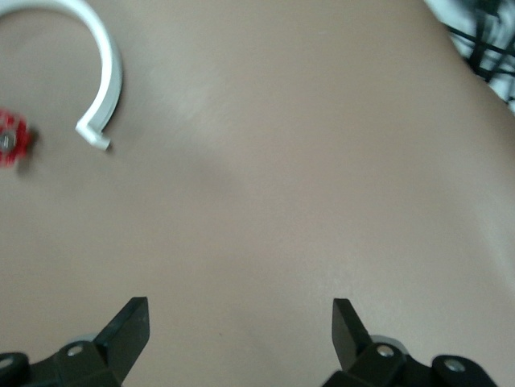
The distance from the gripper fingertips to the white clamp is what? I need it in inches.
Answer:
Roughly 9.6 in.
